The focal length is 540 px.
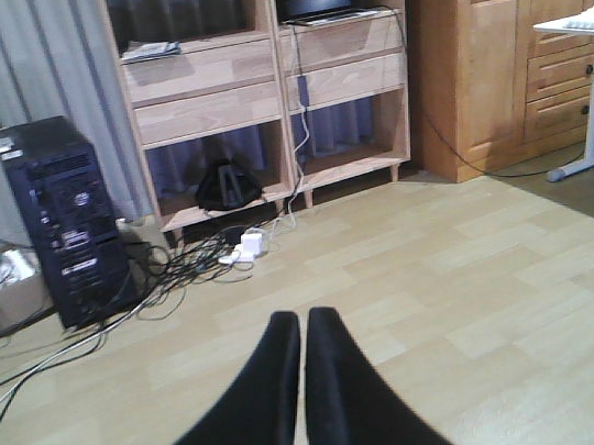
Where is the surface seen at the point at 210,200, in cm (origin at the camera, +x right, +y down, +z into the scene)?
(-35.4, -9.0, 223.6)

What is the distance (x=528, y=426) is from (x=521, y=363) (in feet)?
0.694

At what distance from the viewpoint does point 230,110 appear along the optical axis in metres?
2.063

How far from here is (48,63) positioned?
2131 millimetres

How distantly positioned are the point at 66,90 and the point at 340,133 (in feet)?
4.156

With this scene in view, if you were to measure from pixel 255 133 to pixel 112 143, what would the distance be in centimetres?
62.7

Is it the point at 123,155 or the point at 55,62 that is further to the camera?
the point at 123,155

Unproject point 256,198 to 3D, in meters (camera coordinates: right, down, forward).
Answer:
(-0.167, -0.100, 2.265)

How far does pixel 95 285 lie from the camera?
1780mm

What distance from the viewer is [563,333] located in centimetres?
148.2

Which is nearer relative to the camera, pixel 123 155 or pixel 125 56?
pixel 125 56

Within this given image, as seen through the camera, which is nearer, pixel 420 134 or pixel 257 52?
pixel 257 52

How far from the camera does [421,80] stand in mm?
2426

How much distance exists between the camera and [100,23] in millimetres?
1909

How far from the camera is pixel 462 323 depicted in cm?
157.7

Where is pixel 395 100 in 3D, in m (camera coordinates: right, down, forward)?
(0.444, -0.551, 2.442)

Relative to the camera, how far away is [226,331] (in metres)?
1.686

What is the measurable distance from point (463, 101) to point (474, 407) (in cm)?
139.5

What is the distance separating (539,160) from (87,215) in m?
1.994

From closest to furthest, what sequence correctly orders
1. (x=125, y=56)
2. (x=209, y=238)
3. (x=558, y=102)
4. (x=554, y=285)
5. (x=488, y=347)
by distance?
(x=488, y=347) < (x=554, y=285) < (x=125, y=56) < (x=209, y=238) < (x=558, y=102)

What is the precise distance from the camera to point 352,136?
276.9 centimetres

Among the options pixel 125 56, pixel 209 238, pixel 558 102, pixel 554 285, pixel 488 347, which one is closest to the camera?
pixel 488 347

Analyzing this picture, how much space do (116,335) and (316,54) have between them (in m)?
1.258
